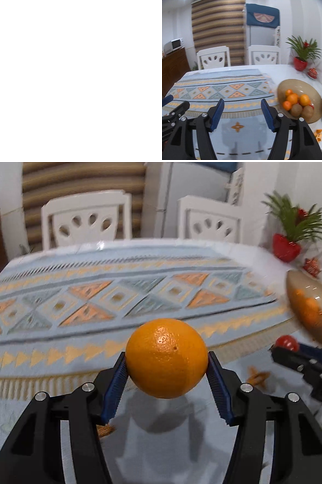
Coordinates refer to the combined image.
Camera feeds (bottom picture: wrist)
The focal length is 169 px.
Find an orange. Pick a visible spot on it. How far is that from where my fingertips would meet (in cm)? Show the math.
Where the fingertips would meet: pixel (165, 357), depth ≈ 13.1 cm
Orange: pixel (166, 357), depth ≈ 9.7 cm
Forward = object depth - fingertip depth = 9.7 - 13.1 = -3.4 cm
Right of the fingertips ≈ 0.1 cm
Down from the fingertips ≈ -0.9 cm
Distance = sqrt(forward^2 + right^2 + down^2) = sqrt((-3.4)^2 + 0.1^2 + (-0.9)^2) = 3.5 cm
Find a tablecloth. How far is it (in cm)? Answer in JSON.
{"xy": [84, 302], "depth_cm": 24.9}
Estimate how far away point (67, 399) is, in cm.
6.8
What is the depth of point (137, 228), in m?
1.622
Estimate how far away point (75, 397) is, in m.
0.064
